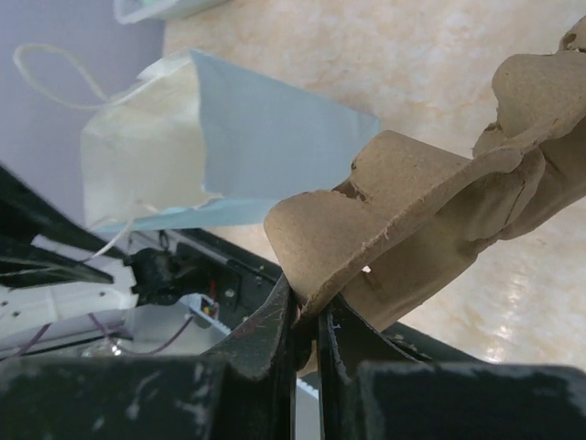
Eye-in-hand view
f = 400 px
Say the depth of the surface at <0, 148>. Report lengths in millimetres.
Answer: 738 mm
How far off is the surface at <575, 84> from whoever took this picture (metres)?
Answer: 0.122 m
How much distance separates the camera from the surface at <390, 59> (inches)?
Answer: 18.8 in
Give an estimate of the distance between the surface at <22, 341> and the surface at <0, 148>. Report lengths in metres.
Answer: 0.351 m
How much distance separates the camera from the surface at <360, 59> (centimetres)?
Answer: 50.6 cm
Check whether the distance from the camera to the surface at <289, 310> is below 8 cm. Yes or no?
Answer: no
